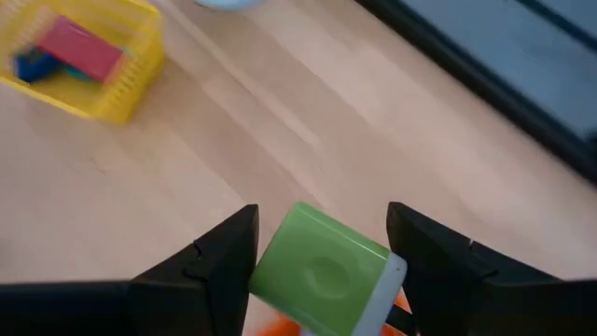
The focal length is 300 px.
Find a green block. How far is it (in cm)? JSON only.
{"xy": [320, 269], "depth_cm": 8.1}
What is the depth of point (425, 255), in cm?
7.9
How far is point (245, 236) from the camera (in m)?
0.085
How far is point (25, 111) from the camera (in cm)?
29.6
